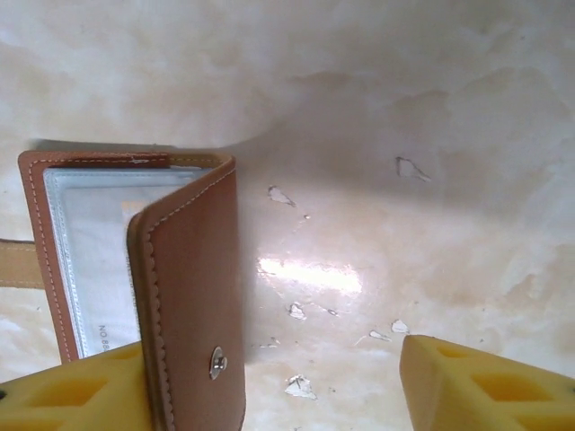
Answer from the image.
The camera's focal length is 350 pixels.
Q1. What's the approach distance from the fingertips to the sleeves at pixel (90, 242)? I need it in cm.
A1. To be level with the sleeves at pixel (90, 242), the gripper must still advance 5.1cm.

Q2. What left/right and up/down correction puts the sleeves at pixel (90, 242) dead ahead of the jaws? I need it in cm.
A2. Lining the jaws up with the sleeves at pixel (90, 242) requires a translation of 7.8cm left and 0.4cm up.

